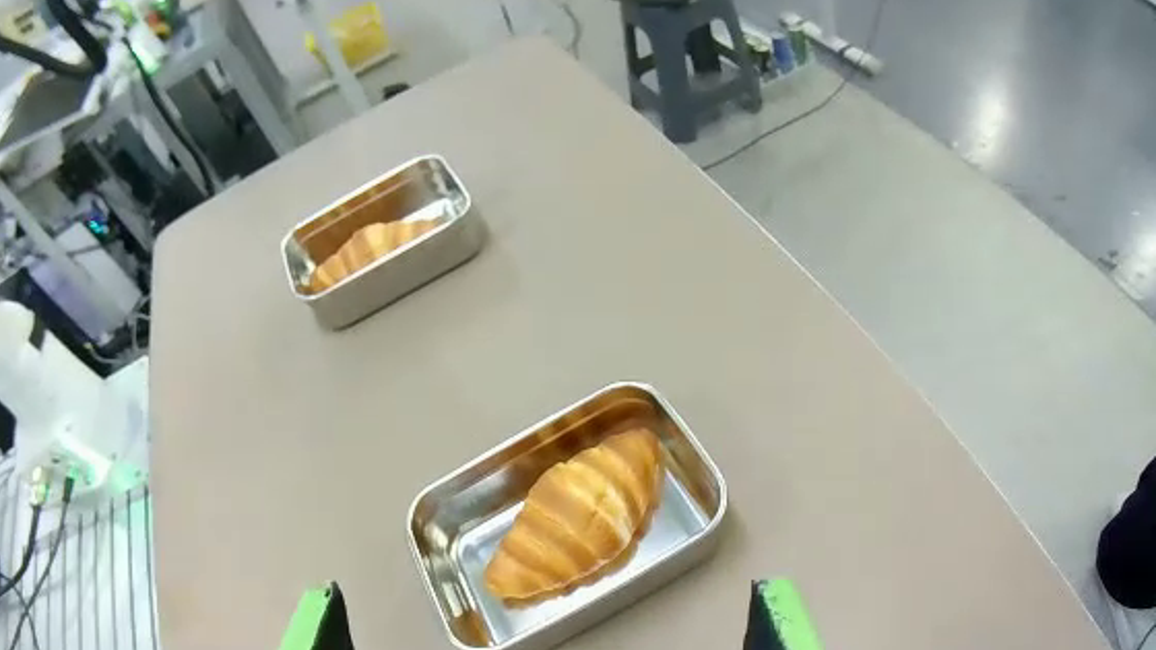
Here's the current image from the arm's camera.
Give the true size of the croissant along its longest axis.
13.6 centimetres
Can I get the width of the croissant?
7.5 centimetres
